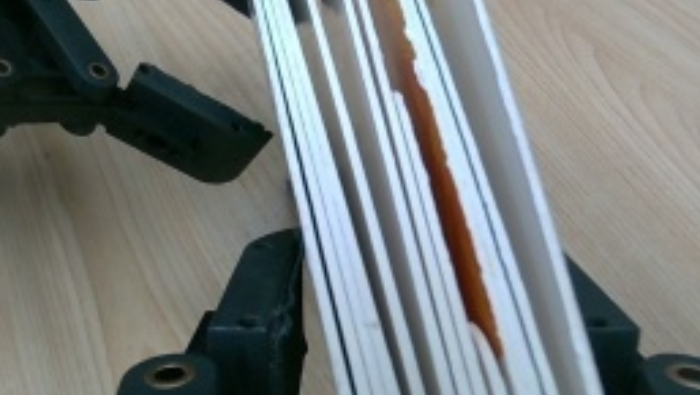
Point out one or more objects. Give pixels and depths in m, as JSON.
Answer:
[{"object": "picture book", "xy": [412, 251], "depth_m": 0.075}]

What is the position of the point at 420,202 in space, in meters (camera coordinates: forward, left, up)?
(0.078, -0.009, -0.001)

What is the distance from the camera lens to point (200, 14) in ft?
1.043

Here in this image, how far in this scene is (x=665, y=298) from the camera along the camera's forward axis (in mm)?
198

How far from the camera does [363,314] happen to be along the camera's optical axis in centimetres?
7.3

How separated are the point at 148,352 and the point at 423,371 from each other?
0.480ft

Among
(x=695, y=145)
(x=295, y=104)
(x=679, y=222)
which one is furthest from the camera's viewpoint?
(x=695, y=145)

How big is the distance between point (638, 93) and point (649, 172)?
0.047 metres

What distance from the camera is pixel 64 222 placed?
23.1cm

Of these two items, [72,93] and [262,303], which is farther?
[72,93]

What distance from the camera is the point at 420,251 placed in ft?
0.246

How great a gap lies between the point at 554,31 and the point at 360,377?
0.871ft

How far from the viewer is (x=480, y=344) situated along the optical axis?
70 mm

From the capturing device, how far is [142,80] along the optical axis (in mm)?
155

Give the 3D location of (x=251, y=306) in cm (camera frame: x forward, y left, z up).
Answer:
(7.6, 1.3, -1.4)

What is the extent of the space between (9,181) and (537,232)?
240 millimetres

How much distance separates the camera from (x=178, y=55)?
296 mm

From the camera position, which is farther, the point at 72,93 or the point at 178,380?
the point at 72,93
